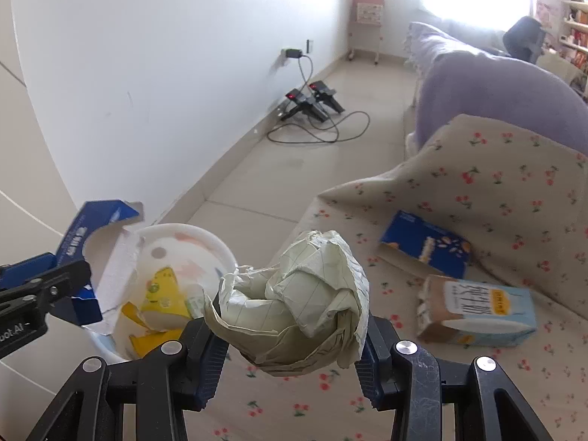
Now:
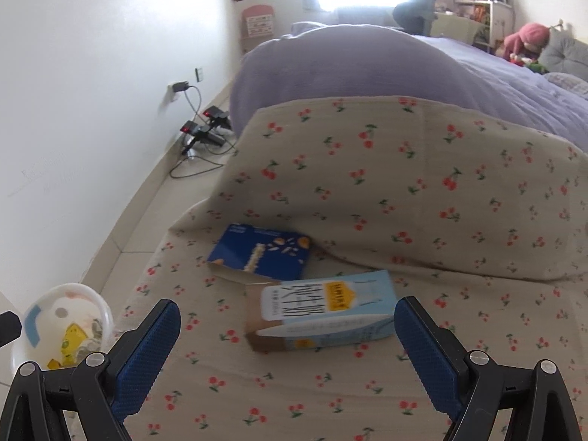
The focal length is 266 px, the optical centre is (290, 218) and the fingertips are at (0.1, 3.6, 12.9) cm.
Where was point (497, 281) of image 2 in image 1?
[585, 322]
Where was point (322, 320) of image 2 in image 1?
[490, 321]
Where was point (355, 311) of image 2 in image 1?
[510, 318]
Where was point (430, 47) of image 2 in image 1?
[586, 108]
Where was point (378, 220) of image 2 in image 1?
[533, 246]
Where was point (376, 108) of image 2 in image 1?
[561, 155]
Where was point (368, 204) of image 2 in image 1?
[533, 230]
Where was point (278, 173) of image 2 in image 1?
[475, 180]
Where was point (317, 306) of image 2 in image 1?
[486, 308]
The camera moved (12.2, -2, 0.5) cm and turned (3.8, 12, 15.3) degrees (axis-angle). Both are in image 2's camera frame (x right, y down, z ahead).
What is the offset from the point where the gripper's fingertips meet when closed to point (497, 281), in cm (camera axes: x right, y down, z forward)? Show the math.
Match in image 1: (585, 322)
Lens distortion: too large to triangulate
Depth by eye ≈ 20.5 cm
Right of the camera ≈ 21.1 cm
Down from the camera ≈ 6.4 cm
From the fingertips = (right, down, depth) − fingertips = (21.1, 6.4, 20.5) − (0.1, 3.6, 12.9) = (21.0, 2.8, 7.6) cm
Would closing now pinch that exact spot? no
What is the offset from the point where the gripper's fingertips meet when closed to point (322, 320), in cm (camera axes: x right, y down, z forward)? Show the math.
Match in image 1: (490, 321)
Lens distortion: too large to triangulate
Depth by eye ≈ 18.2 cm
Right of the camera ≈ 2.3 cm
Down from the camera ≈ 7.4 cm
From the fingertips = (right, down, depth) − fingertips = (2.3, 7.4, 18.2) − (0.1, 3.6, 12.9) = (2.2, 3.8, 5.3) cm
Would closing now pinch that exact spot? no
